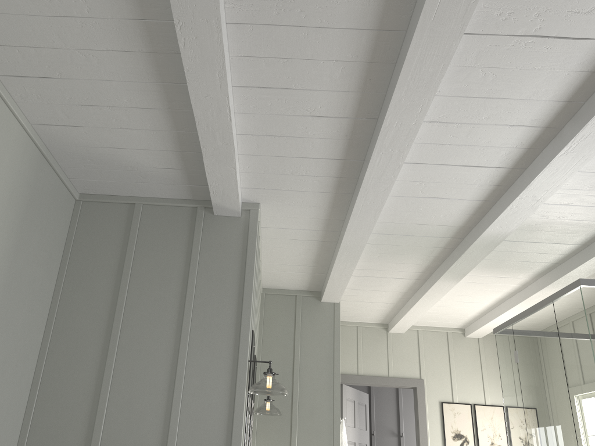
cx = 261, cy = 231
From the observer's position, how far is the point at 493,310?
503 cm

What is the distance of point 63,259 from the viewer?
3.14 metres

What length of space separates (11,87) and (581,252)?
3721mm

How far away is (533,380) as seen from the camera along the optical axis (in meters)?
3.42

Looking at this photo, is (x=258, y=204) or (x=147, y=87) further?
(x=258, y=204)

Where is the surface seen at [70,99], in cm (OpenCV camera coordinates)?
(-90, -62, 242)

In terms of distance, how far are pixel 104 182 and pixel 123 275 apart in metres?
0.59

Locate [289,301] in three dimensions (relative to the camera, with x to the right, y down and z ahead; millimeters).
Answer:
(259, 662, 4846)

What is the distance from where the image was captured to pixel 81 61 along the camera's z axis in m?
2.19

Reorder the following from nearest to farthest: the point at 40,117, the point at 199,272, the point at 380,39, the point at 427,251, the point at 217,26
the point at 217,26
the point at 380,39
the point at 40,117
the point at 199,272
the point at 427,251

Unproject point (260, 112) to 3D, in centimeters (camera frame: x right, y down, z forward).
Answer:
(-1, -56, 242)

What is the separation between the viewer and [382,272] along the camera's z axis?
428 cm

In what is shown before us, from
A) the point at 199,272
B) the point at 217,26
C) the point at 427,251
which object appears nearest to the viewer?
the point at 217,26

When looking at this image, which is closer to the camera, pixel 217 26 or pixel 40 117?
pixel 217 26

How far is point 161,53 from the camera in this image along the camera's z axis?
211cm

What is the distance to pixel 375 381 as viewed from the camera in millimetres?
5506

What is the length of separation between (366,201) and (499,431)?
3.73 m

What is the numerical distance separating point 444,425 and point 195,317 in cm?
360

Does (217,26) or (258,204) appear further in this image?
(258,204)

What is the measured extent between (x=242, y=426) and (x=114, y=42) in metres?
1.98

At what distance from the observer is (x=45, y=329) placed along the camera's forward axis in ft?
9.71

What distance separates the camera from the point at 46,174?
2876 mm

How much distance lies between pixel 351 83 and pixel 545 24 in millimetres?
737
